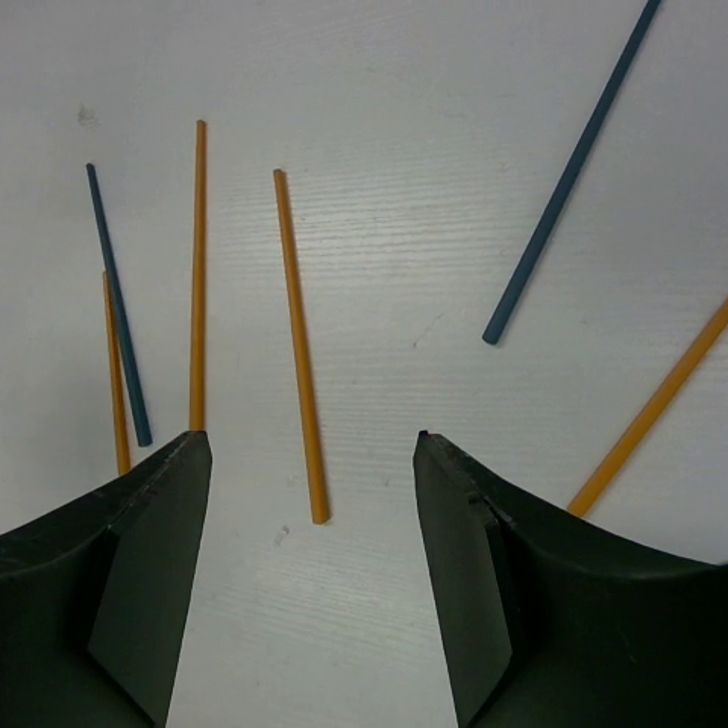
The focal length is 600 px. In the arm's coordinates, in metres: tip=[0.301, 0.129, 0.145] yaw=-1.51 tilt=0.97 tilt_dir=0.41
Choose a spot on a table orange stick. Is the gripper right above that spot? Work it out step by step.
Table orange stick: at (595, 486)
Where the gripper would land: (453, 415)
Offset right in the image ≈ 0.059 m
Offset up in the image ≈ -0.029 m
Image right, in the arm's axes = (cos(yaw), sin(yaw)) = (cos(-1.51), sin(-1.51)) = (0.061, -0.998)
Image up, in the arm's axes = (-sin(yaw), cos(yaw)) = (0.998, 0.061)
Move = offset right × image right + offset up × image up = 0.059 × (0.061, -0.998) + (-0.029) × (0.998, 0.061) = (-0.025, -0.061) m
Goal = tip + move = (0.301, 0.129) + (-0.025, -0.061) = (0.276, 0.068) m
Length of the move = √((-0.025)² + (-0.061)²) = 0.066 m
Lined up (within 0.02 m)? 0.066 ≥ 0.02, so no
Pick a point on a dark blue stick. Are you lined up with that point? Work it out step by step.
Dark blue stick: at (548, 220)
Where the gripper would land: (453, 415)
Offset right in the image ≈ 0.043 m
Offset up in the image ≈ 0.085 m
Image right, in the arm's axes = (cos(yaw), sin(yaw)) = (cos(-1.51), sin(-1.51)) = (0.061, -0.998)
Image up, in the arm's axes = (-sin(yaw), cos(yaw)) = (0.998, 0.061)
Move = offset right × image right + offset up × image up = 0.043 × (0.061, -0.998) + 0.085 × (0.998, 0.061) = (0.087, -0.038) m
Goal = tip + move = (0.301, 0.129) + (0.087, -0.038) = (0.388, 0.091) m
Length of the move = √(0.087² + (-0.038)²) = 0.095 m
Lined up (within 0.02 m)? 0.095 ≥ 0.02, so no
